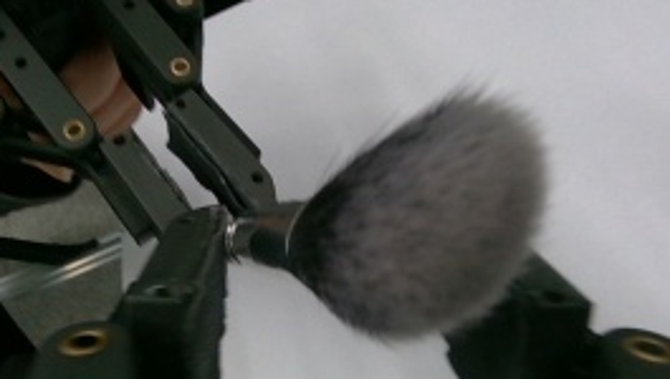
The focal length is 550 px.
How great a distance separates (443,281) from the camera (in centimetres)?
7.2

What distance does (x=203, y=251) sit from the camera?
0.287 ft

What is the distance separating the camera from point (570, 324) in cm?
7.9

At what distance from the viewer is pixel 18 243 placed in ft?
3.945

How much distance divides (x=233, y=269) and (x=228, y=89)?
6.21 inches

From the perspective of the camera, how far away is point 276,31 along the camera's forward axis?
0.418m

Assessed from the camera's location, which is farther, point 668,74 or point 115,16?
point 668,74

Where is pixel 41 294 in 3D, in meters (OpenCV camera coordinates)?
(-0.695, 0.249, 1.227)

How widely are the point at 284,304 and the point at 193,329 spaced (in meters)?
0.183

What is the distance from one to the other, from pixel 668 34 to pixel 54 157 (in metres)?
0.294

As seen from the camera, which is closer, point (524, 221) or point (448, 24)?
point (524, 221)

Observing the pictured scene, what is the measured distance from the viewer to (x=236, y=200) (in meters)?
0.144

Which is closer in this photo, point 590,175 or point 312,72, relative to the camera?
point 590,175

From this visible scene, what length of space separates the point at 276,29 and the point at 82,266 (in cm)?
103.0

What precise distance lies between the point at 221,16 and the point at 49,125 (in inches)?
13.91

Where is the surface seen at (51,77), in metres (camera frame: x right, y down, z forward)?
(-0.078, -0.031, 0.144)

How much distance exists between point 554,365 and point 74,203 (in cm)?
147.4

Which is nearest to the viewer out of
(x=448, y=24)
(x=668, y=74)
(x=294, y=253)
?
(x=294, y=253)

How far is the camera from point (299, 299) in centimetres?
25.3

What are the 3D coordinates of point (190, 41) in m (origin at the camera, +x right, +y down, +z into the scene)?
(-0.043, -0.044, 0.162)

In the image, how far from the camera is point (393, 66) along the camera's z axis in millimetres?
347

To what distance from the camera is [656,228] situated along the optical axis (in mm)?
226

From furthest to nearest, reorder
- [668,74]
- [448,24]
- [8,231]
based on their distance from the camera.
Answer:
1. [8,231]
2. [448,24]
3. [668,74]
